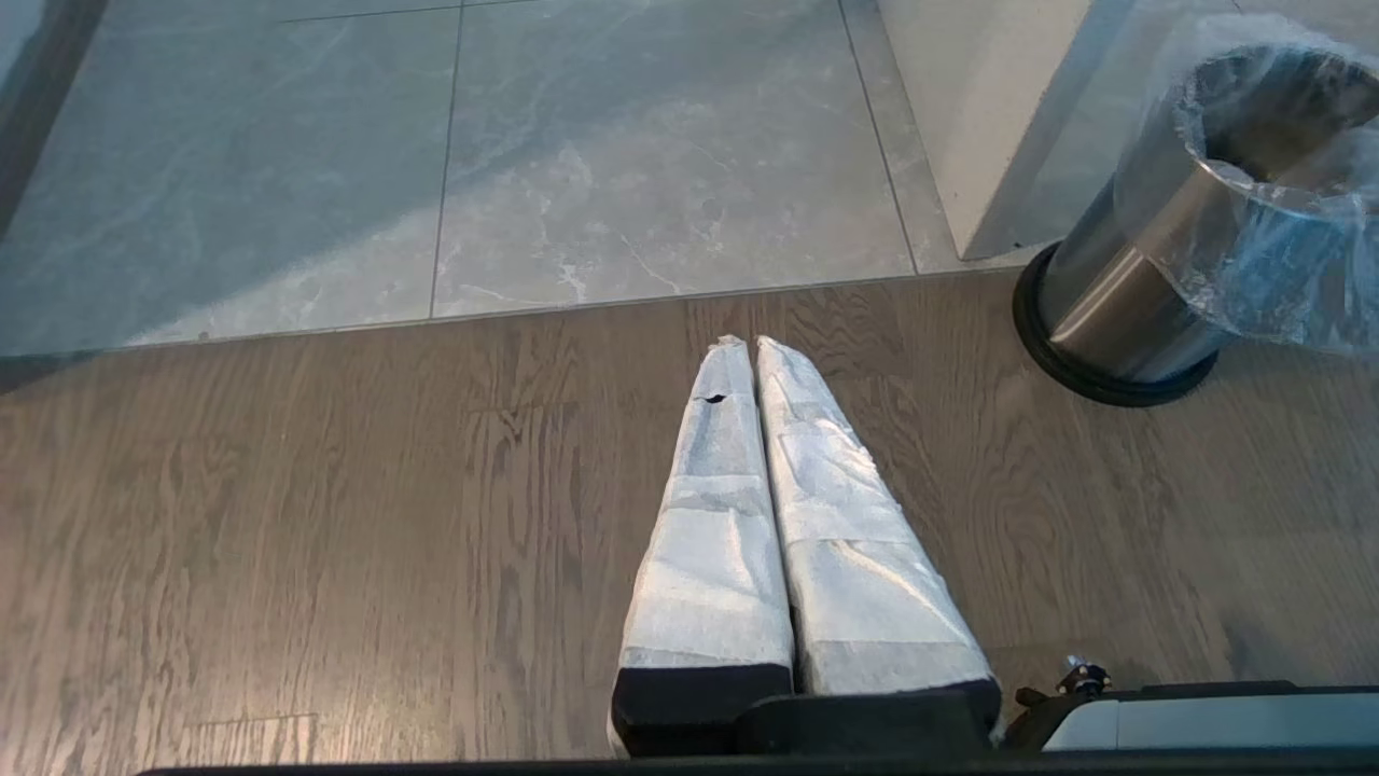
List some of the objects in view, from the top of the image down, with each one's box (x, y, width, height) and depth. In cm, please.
clear plastic bag: [1112, 15, 267, 339]; 53.8 cm
metal trash can: [1014, 46, 365, 360]; 71.0 cm

